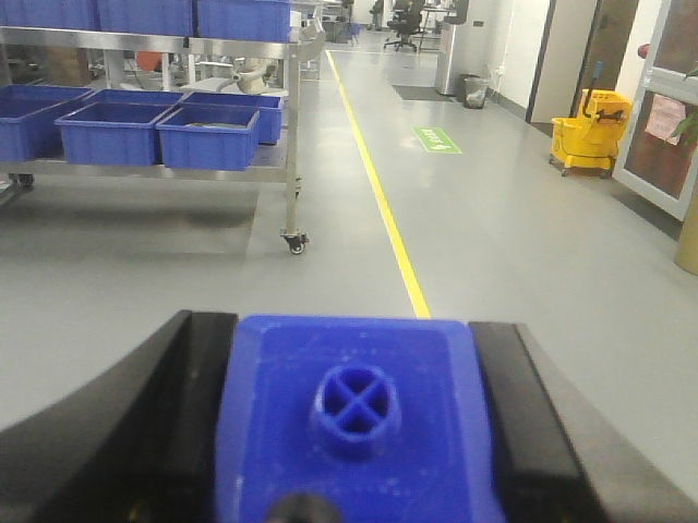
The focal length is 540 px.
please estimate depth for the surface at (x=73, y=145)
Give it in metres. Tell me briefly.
Approximately 1.88 m.

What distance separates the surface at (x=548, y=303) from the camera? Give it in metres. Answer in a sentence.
I'd say 2.07 m.

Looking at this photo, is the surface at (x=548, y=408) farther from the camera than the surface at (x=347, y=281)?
No

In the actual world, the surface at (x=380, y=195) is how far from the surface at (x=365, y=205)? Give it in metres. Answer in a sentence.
My estimate is 0.19 m.

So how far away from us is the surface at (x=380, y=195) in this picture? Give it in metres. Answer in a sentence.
I'd say 2.99 m.

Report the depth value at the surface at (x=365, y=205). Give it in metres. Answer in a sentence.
It's about 2.84 m away.

